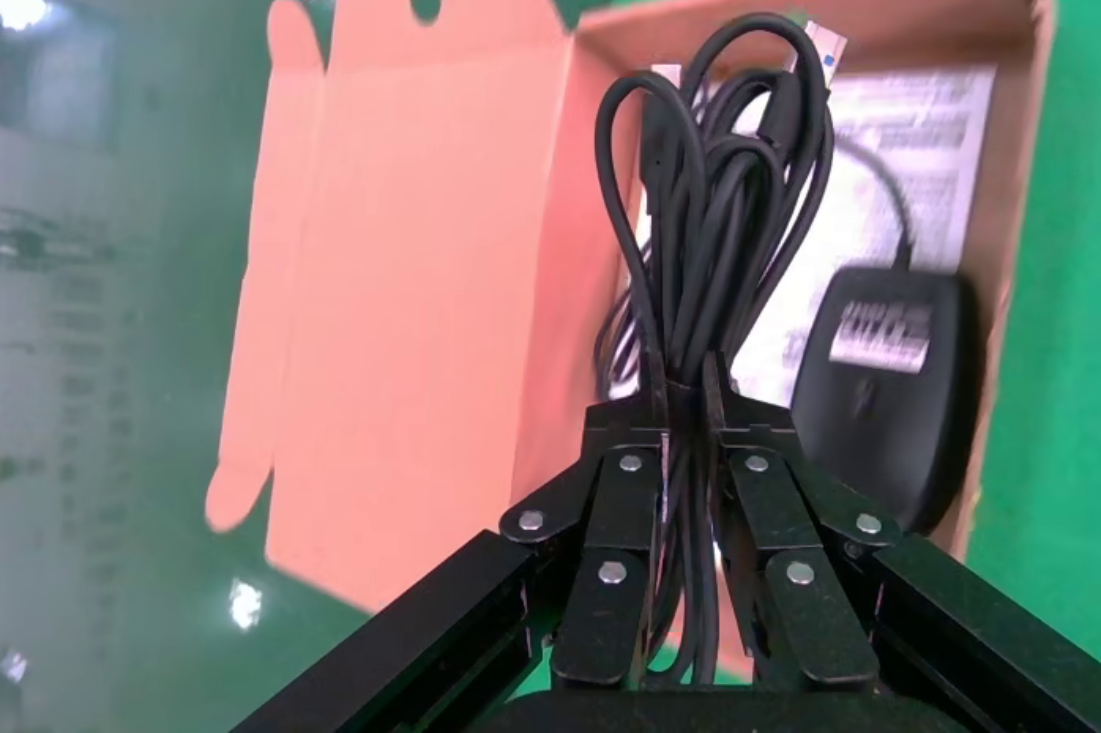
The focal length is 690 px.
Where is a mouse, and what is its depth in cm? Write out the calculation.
Location: (887, 377)
Endpoints: (798, 374), (976, 412)
Span in pixels = sqrt((976 - 798)**2 + (412 - 374)**2) = 182 px
Real span ~ 5.8 cm
Depth = focal length * real span / span in pixels = 690 * 5.8 / 182 = 22.0 cm
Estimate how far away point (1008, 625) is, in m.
0.087
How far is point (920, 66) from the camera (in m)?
0.240
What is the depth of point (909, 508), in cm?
21.6
